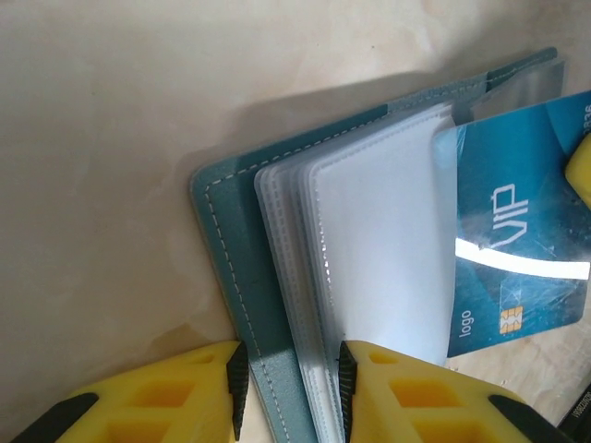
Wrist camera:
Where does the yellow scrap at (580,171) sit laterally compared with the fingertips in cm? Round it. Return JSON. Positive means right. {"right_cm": 8}
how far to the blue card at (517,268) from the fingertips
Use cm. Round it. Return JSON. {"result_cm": 8}
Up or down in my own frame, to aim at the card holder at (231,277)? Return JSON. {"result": "up"}
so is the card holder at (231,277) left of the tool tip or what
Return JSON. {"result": true}
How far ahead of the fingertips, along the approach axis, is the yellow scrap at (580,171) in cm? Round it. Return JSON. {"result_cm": 3}
